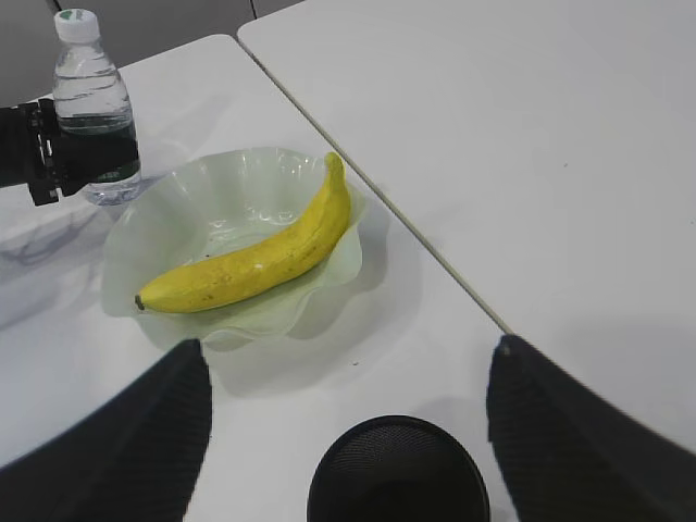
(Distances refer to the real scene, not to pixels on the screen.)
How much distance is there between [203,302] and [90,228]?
0.199m

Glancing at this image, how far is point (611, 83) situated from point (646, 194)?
0.594ft

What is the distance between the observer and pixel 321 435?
382mm

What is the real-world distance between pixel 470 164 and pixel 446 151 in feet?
0.106

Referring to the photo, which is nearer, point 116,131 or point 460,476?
point 460,476

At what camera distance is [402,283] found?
1.517ft

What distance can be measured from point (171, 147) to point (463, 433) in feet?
1.510

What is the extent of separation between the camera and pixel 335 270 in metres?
0.449

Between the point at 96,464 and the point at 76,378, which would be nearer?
the point at 96,464

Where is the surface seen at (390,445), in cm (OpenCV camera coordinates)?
(2.2, 11.0, 28.9)

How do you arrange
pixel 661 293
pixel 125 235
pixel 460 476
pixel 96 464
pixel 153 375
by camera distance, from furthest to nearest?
pixel 125 235 → pixel 661 293 → pixel 460 476 → pixel 153 375 → pixel 96 464

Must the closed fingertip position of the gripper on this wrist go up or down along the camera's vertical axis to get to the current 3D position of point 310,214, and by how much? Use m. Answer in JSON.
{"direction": "up", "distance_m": 0.048}

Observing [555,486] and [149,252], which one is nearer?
[555,486]

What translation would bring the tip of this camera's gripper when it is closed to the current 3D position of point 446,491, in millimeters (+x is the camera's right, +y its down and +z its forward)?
(53, 109, 168)

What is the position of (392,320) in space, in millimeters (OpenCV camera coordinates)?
(34, 65, 439)

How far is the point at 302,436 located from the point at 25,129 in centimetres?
32.7

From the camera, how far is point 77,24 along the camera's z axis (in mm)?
437

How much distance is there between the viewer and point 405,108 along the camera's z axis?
2.070 feet

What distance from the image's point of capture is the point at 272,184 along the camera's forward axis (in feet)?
1.700

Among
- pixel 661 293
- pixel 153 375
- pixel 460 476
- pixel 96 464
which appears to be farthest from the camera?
pixel 661 293

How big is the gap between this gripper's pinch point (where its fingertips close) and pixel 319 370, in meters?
0.306

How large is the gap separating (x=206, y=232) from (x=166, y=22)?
0.961 metres

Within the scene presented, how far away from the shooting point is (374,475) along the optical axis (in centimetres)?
31.3

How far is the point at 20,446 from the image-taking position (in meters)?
0.404

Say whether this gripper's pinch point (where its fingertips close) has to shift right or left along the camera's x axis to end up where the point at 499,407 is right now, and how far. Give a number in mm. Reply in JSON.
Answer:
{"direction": "right", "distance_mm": 32}

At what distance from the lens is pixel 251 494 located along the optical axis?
36.0 centimetres

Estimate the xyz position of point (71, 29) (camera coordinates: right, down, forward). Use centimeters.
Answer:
(-22.8, -17.2, 44.0)
